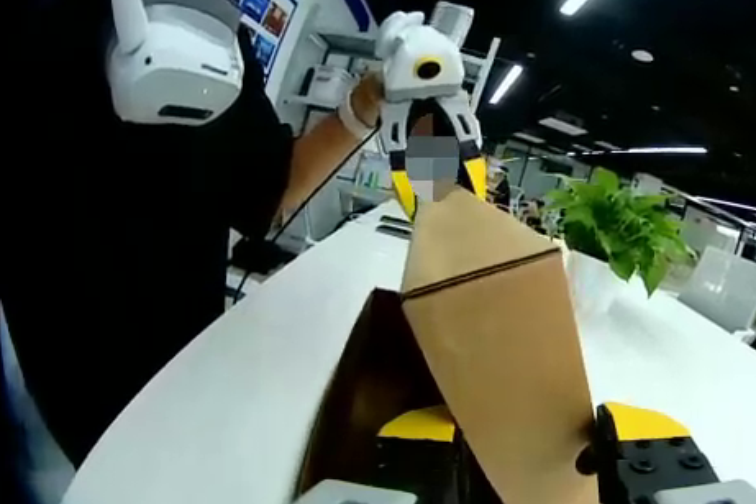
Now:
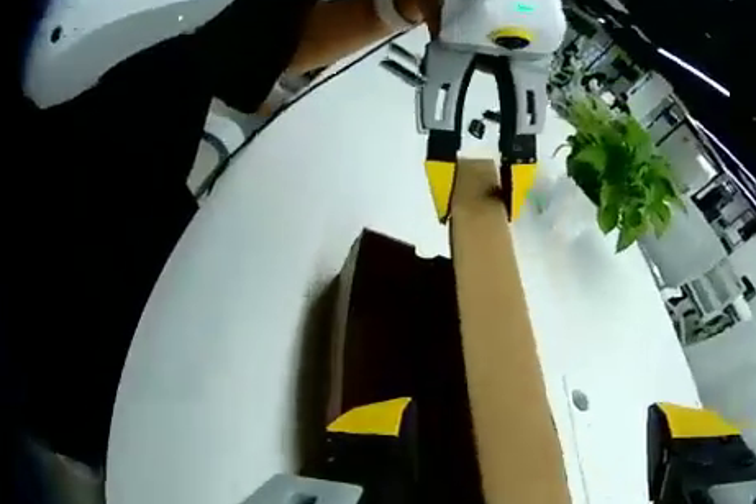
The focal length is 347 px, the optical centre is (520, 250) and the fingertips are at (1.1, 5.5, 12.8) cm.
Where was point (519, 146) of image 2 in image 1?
[465, 149]
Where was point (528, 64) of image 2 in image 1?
[452, 99]
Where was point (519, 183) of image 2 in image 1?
[476, 175]
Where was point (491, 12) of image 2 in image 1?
[408, 51]
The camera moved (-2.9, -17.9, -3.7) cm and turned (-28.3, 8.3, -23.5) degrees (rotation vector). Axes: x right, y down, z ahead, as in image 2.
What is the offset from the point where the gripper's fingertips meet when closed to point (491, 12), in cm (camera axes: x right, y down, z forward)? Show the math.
Match in image 1: (408, 51)
Lens distortion: too large to triangulate
Depth by eye: about 15.7 cm
Right of the camera: about -1.6 cm
Down from the camera: about -13.1 cm
Offset = (right, down, depth) - fingertips = (-1.6, -13.1, 15.7) - (1.1, 5.5, 12.8) = (-2.7, -18.6, 2.9) cm
Would closing now pinch that exact spot? no
